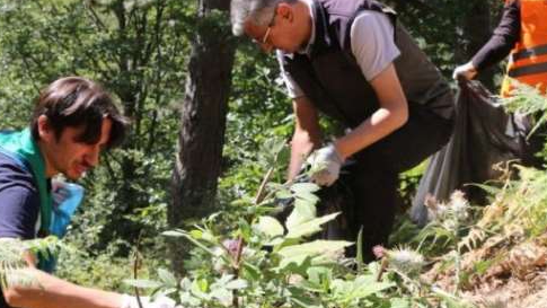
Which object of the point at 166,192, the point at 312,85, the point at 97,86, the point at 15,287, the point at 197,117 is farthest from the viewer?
the point at 166,192

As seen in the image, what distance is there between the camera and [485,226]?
177 inches

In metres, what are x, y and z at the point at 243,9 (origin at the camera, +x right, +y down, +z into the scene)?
(-0.13, -0.60, 3.26)

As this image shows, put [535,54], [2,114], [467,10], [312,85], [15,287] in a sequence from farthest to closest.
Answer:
[2,114] → [467,10] → [535,54] → [312,85] → [15,287]

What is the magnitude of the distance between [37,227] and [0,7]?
48.1 feet

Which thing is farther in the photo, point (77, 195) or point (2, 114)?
point (2, 114)

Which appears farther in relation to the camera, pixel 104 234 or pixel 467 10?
pixel 104 234

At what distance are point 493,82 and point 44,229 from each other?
6076mm

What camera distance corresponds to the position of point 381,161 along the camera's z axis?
373 centimetres

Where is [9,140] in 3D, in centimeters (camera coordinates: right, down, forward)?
(-87, -4, 254)

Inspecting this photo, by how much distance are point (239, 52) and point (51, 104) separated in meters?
5.64

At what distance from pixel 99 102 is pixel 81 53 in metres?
13.5

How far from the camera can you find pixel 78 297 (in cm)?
208

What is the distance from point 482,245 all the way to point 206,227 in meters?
2.84

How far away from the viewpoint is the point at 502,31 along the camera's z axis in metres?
5.15

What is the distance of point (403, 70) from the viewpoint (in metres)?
3.62

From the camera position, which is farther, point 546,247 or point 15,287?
point 546,247

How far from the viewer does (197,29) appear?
827cm

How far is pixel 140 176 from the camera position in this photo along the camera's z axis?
14.8 metres

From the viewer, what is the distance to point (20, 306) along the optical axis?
2.10 m

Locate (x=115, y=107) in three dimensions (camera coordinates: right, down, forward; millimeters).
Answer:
(-541, -158, 2657)

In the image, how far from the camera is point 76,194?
3.09 m

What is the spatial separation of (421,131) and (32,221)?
2035mm
